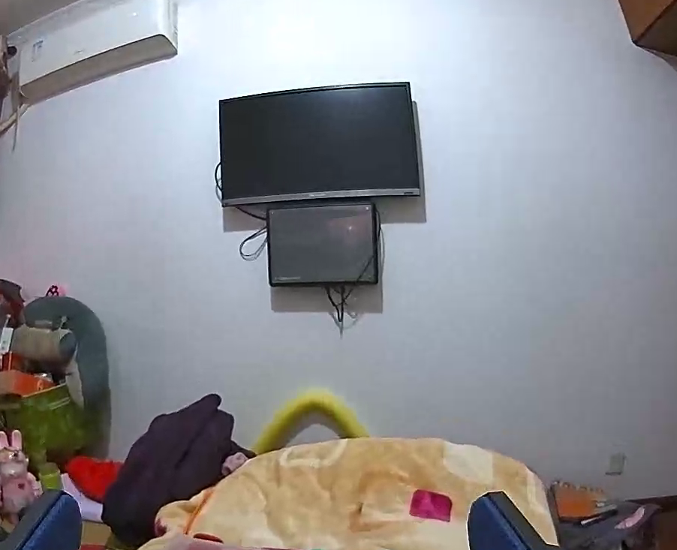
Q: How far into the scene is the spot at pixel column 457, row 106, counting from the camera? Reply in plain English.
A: Seen from the camera, the spot at pixel column 457, row 106 lies at a depth of 5.5 ft.
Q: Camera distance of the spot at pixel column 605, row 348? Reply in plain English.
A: The spot at pixel column 605, row 348 lies at roughly 5.2 ft from the camera.
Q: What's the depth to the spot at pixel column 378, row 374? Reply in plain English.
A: From the lens, the spot at pixel column 378, row 374 is about 5.6 ft away.
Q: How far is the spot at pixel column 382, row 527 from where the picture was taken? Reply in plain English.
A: The distance between the camera and the spot at pixel column 382, row 527 comes out to 2.4 ft.
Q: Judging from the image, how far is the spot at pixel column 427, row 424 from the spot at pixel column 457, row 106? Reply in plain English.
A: The estimated distance from the spot at pixel column 457, row 106 to the spot at pixel column 427, row 424 is 4.0 ft.
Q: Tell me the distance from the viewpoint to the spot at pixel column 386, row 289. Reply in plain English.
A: From the lens, the spot at pixel column 386, row 289 is about 5.6 ft away.
